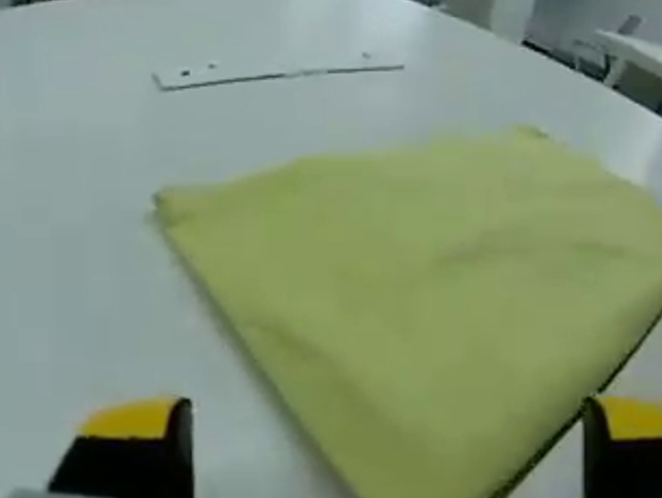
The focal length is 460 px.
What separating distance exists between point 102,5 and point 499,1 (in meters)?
4.159

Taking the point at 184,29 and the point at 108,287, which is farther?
the point at 184,29

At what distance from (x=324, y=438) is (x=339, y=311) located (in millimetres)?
65

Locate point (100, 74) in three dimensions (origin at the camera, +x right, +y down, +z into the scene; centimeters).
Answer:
(-24.4, -17.3, 40.3)

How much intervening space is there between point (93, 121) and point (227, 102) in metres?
0.120

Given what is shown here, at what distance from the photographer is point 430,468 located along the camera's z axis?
152 mm

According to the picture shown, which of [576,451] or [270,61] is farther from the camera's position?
[270,61]

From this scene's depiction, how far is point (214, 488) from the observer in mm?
139

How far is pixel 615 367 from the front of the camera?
196 millimetres

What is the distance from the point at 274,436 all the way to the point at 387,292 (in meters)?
0.093

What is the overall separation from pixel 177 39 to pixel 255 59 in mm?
129

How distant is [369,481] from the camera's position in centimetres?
14.7

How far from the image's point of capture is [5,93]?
0.352m

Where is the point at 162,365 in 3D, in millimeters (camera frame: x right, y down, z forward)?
(-70, 48, 175)

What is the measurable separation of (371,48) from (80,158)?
43.6cm

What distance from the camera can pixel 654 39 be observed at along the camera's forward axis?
3457 mm

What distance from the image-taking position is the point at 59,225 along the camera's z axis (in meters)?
0.227

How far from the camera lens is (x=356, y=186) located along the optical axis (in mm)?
293

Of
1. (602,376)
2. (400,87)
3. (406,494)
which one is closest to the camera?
(406,494)

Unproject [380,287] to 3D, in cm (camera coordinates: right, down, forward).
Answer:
(2.4, 1.9, 22.3)

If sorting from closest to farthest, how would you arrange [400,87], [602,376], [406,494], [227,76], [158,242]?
[406,494] → [602,376] → [158,242] → [227,76] → [400,87]

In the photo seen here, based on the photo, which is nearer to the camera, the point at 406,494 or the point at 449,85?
the point at 406,494

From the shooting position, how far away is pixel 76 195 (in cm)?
25.0
